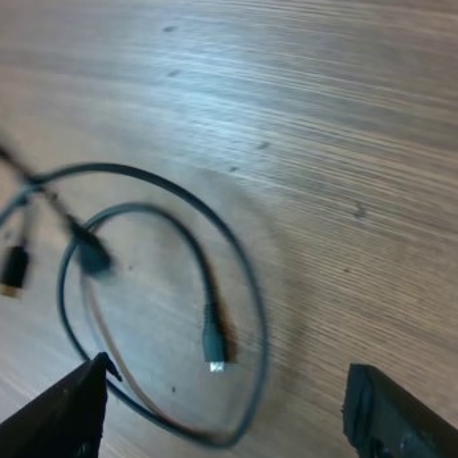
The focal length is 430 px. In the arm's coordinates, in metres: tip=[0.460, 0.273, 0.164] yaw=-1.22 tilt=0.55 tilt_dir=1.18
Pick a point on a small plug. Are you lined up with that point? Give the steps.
Small plug: pixel (216, 354)
Spot straight below the gripper: (353, 269)
Offset right in the image ≈ -0.088 m
Offset up in the image ≈ -0.064 m
Image right, in the arm's axes = (cos(yaw), sin(yaw)) = (cos(-1.22), sin(-1.22)) = (0.344, -0.939)
Image up, in the arm's axes = (-sin(yaw), cos(yaw)) = (0.939, 0.344)
Move = offset right × image right + offset up × image up = -0.088 × (0.344, -0.939) + (-0.064) × (0.939, 0.344) = (-0.090, 0.061) m
Goal = tip + move = (0.460, 0.273) + (-0.090, 0.061) = (0.370, 0.334) m
Distance to move = √((-0.090)² + 0.061²) = 0.109 m
Lined up (within 0.02 m)? 0.109 ≥ 0.02, so no
